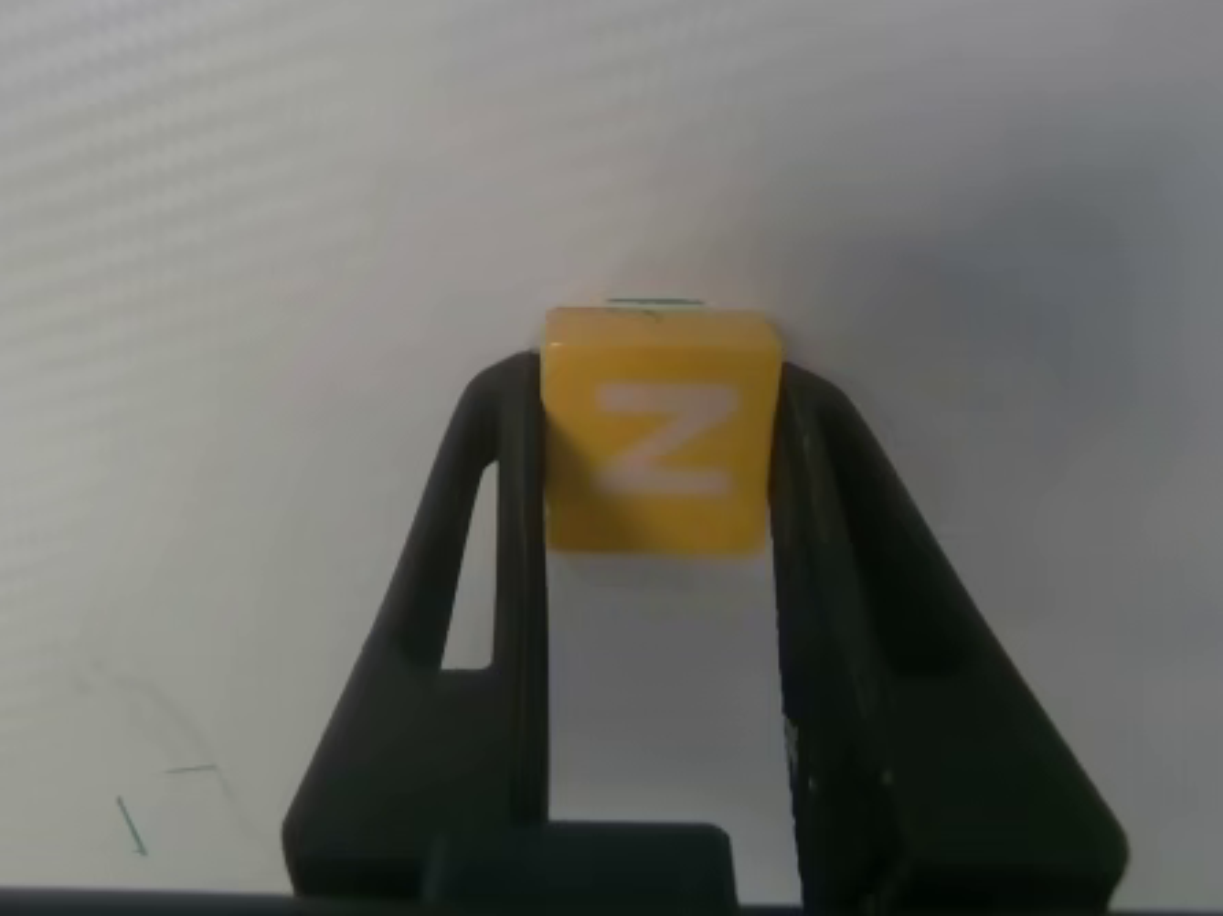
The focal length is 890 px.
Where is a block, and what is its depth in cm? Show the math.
Position in the image: (659, 377)
Edge pixels: (660, 308), (660, 552)
Size in pixels = 552 - 308 = 244 px
Physical size ≈ 3.3 cm
Depth = focal length · physical size / size in pixels = 890 · 3.3 / 244 = 12.0 cm
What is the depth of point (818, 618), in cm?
8.8
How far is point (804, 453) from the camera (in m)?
0.10
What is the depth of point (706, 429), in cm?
11.4
